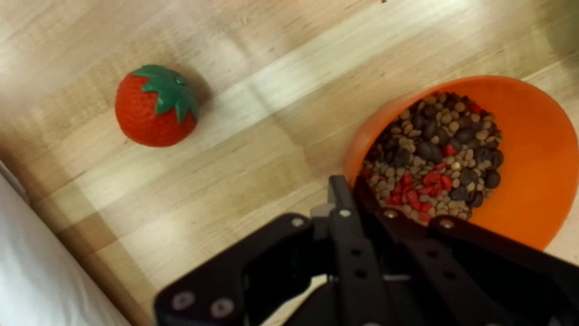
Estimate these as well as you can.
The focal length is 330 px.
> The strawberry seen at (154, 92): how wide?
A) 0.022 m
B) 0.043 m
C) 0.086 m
B
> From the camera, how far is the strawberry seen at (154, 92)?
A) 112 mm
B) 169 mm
B
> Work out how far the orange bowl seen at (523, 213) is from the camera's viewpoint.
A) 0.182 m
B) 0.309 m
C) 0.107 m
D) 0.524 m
A
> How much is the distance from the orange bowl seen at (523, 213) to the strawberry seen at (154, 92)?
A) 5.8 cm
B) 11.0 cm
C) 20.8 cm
C
